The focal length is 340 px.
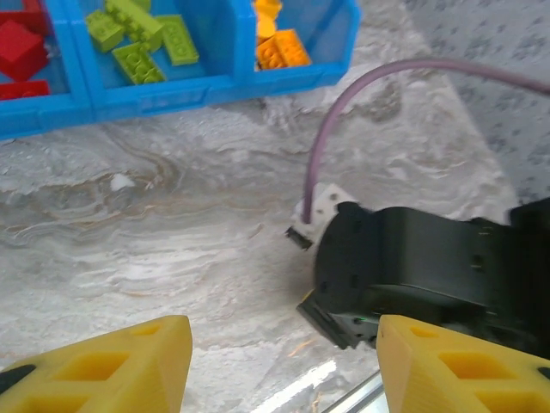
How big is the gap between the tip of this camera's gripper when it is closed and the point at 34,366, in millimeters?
56

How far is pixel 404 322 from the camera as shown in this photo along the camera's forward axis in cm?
8.3

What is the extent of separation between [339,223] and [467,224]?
0.06m

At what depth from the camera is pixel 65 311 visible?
0.934ft

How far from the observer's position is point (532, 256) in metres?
0.17

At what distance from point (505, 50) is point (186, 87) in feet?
1.90

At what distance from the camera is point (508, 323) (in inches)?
5.79

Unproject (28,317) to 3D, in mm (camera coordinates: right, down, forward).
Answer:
(-206, 90, 274)

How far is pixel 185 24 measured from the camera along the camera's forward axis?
41.9 cm

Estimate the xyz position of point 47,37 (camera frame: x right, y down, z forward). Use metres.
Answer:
(-0.237, -0.173, 0.341)

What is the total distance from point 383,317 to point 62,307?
0.971ft

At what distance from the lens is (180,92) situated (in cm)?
33.2

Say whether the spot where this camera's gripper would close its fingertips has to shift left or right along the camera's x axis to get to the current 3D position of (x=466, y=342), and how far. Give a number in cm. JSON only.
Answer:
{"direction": "right", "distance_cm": 3.9}

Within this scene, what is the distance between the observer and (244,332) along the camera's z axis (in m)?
0.34

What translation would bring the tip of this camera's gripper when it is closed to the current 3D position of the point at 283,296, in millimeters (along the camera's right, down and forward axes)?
(3, 61, 269)

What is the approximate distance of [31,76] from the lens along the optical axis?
1.071 ft

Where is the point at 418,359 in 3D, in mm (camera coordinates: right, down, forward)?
(28, 30, 66)

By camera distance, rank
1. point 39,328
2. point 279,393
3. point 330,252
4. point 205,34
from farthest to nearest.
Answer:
point 205,34 > point 279,393 > point 39,328 > point 330,252

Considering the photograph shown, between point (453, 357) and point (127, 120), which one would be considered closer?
point (453, 357)

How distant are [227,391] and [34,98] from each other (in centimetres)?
30.5

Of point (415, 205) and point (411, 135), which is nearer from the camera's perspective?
point (415, 205)

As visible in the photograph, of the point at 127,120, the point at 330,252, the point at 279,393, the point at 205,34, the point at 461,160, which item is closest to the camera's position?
the point at 330,252

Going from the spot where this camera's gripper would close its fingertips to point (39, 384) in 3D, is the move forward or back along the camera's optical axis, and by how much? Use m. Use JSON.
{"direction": "back", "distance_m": 0.035}

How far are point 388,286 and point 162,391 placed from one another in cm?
9.6

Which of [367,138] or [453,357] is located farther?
[367,138]

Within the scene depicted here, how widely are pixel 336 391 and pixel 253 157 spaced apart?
0.895ft

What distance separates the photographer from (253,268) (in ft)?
1.18
